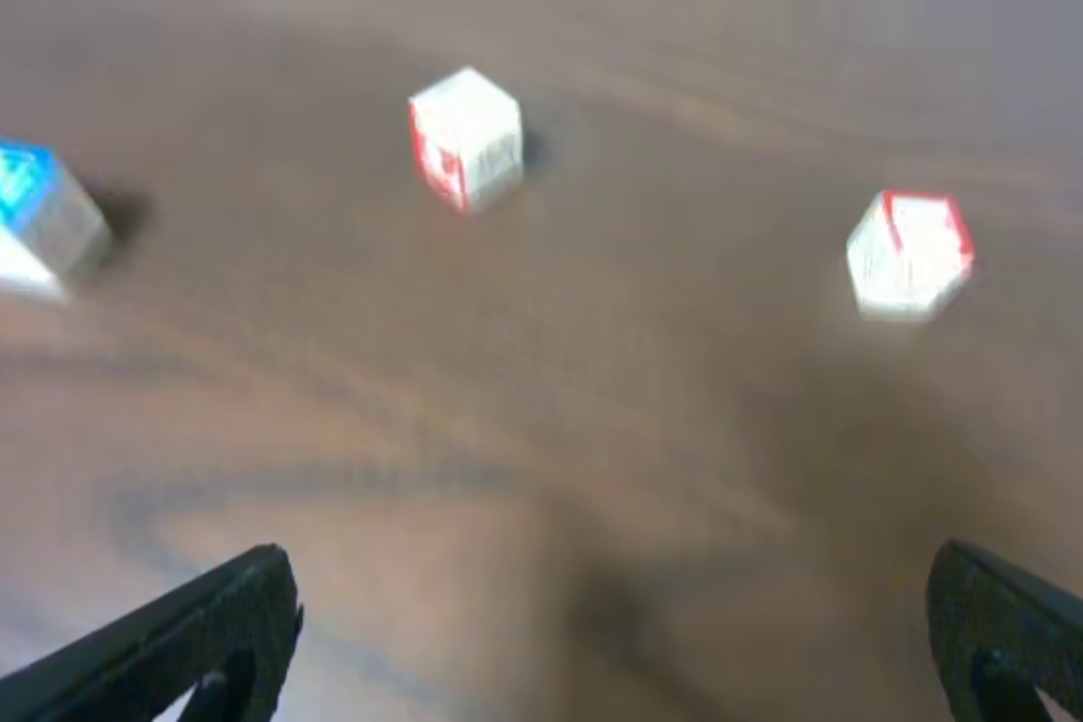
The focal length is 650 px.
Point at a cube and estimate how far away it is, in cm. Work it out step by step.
Location: (468, 123)
Endpoints: (439, 82), (499, 193)
Size in the image = √((499 - 439)² + (193 - 82)²) = 126 px
True size ≈ 4.6 cm
Depth = focal length · true size / size in the image = 650 · 4.6 / 126 = 23.7 cm
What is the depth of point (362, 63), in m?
0.287
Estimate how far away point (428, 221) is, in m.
0.248
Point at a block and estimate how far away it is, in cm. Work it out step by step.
Location: (35, 221)
Endpoints: (38, 149), (38, 293)
Size in the image = 293 - 149 = 144 px
True size ≈ 4.8 cm
Depth = focal length · true size / size in the image = 650 · 4.8 / 144 = 21.7 cm
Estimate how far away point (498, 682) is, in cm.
17.5
